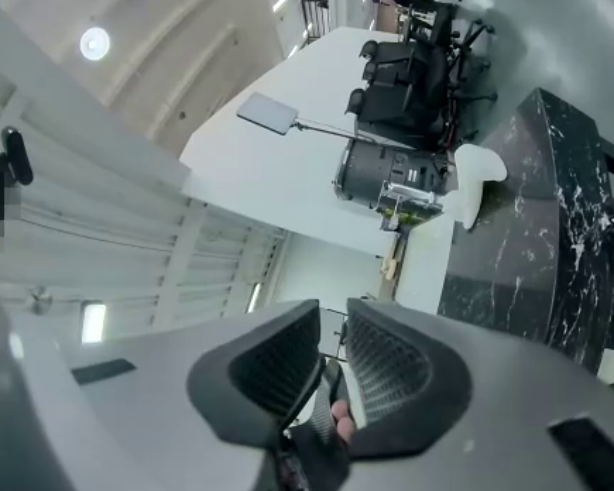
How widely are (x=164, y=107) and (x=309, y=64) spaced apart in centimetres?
424.1

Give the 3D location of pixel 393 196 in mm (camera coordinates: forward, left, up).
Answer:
(701, -305, 166)

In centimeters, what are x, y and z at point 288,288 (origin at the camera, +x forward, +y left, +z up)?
(497.3, 42.1, -98.8)

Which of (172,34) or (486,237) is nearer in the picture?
(486,237)

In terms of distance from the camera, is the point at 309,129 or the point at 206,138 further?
the point at 206,138

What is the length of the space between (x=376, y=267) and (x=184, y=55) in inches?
295.08

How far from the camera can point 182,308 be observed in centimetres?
306.5

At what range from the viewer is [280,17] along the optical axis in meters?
4.319

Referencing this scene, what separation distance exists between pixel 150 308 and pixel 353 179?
9.030ft

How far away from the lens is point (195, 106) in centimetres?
509.3

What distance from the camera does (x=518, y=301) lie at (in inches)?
8.22

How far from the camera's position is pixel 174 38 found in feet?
11.523

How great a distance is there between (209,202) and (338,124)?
1.719 meters

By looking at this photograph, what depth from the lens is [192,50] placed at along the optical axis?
4123 millimetres

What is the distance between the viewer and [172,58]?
3850mm

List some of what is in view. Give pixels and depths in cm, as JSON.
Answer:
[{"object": "soap dish", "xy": [477, 172], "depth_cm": 29.4}]

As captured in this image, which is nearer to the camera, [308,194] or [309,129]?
[309,129]

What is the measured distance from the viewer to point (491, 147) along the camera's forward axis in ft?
0.999
